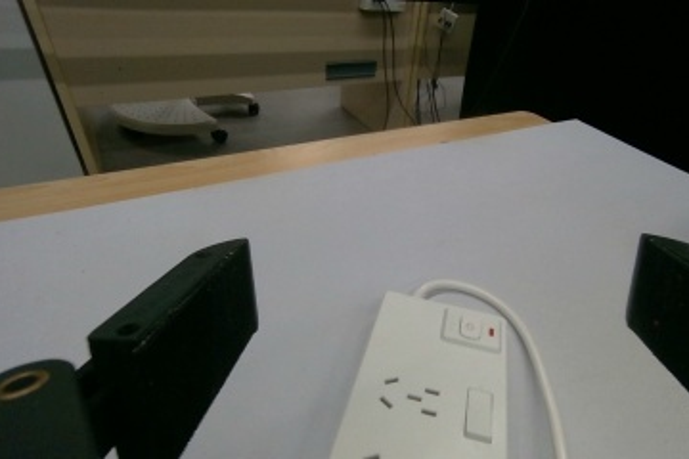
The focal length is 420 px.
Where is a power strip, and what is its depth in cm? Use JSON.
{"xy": [427, 404], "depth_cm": 22.4}
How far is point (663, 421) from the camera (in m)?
0.26
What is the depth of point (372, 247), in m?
0.36
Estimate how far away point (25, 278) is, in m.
0.29
